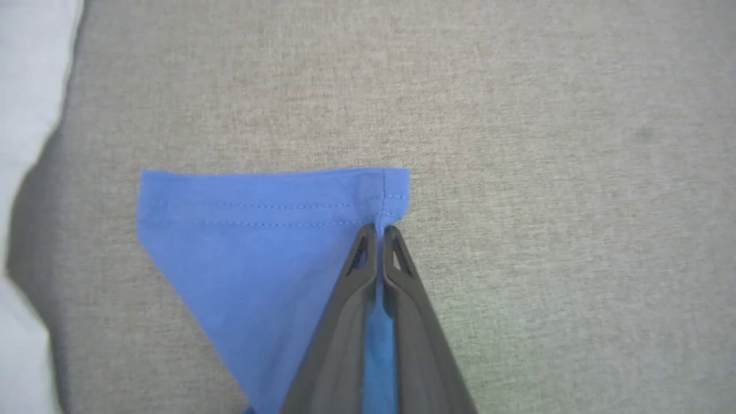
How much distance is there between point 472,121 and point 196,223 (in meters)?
0.118

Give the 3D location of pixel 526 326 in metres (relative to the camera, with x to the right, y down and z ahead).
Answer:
(0.061, 0.046, 0.108)

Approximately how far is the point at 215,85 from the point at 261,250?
0.237 feet

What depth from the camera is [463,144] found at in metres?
0.118

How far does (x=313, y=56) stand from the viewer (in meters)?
0.122

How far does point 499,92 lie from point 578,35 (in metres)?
0.056

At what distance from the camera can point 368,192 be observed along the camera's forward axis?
11.0 cm

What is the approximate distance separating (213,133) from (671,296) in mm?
205

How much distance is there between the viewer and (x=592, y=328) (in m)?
0.111

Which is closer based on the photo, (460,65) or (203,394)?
(203,394)

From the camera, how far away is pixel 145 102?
11.5cm

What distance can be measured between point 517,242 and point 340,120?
8.7 cm

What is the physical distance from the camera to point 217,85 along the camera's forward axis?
11.7 cm

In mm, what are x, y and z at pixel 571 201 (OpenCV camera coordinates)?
(85, -2, 118)

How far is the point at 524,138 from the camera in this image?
12.0 centimetres

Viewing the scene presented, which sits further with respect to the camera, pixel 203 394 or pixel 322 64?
pixel 322 64

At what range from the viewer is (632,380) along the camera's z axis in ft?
0.361

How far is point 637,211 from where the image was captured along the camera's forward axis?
121mm

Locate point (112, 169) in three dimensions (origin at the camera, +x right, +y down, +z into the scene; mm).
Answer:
(-101, -15, 109)

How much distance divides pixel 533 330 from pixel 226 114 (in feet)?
0.487

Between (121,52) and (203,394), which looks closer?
(203,394)
